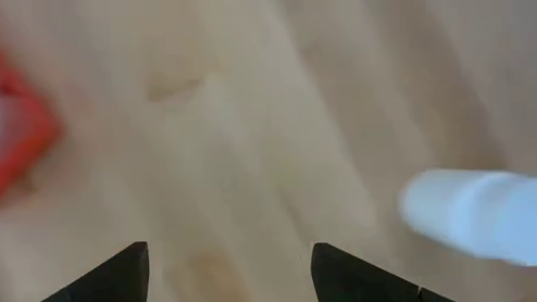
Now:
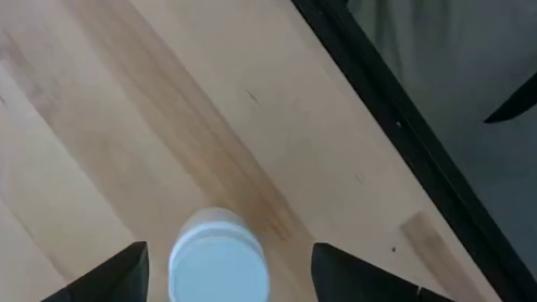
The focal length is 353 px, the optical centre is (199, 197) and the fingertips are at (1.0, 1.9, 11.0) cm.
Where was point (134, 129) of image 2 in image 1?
[385, 85]
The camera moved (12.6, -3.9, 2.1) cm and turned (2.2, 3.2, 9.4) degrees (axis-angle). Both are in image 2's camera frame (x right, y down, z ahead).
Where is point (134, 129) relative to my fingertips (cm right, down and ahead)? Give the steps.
In image 1: (385, 85)
Lens distortion: small
Corrected for the turn = (385, 85) rotated by (-2.2, -3.2, -9.4) degrees = (340, 76)
Shift in x = 340 - 134 = 206 px
Pixels from centre = 340 - 199 = 141 px
Depth = (focal length * move right - pixels from centre * move ahead) / shift = (353 * 12.6 - 141 * 2.1) / 206 = (4447.8 - 296.1) / 206 = 4151.7 / 206 = 20.2 cm
Right of the camera = (x - centre x) * depth / focal length = (134 - 199) * 20.2 / 353 = -3.7 cm
Down from the camera = (y - centre y) * depth / focal length = (129 - 197) * 20.2 / 353 = -3.9 cm
From the fingertips = (right, down, depth) - fingertips = (-3.7, -3.9, 20.2) - (1.0, 1.9, 11.0) = (-4.7, -5.8, 9.2) cm
Would the fingertips close on that exact spot? no
